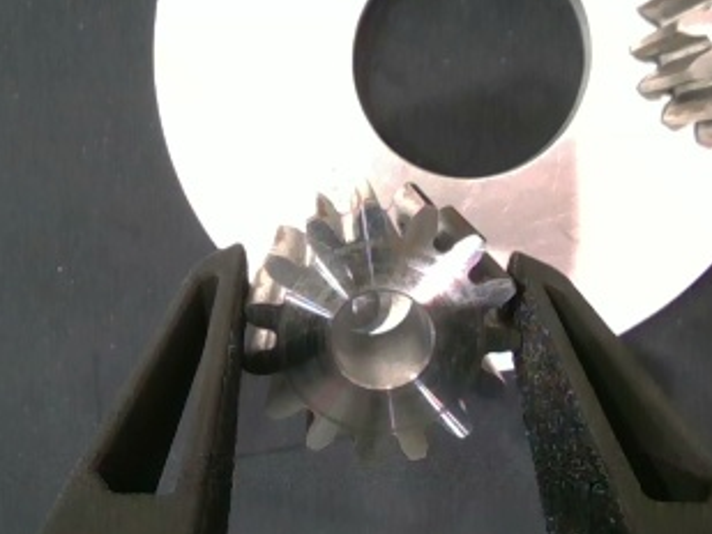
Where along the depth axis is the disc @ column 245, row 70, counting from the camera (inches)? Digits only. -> 6.4
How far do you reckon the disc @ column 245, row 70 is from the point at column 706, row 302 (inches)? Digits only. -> 4.6
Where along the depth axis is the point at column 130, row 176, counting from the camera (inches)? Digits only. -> 6.8
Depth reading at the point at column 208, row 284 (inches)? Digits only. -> 4.3
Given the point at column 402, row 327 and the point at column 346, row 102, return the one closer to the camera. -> point at column 402, row 327
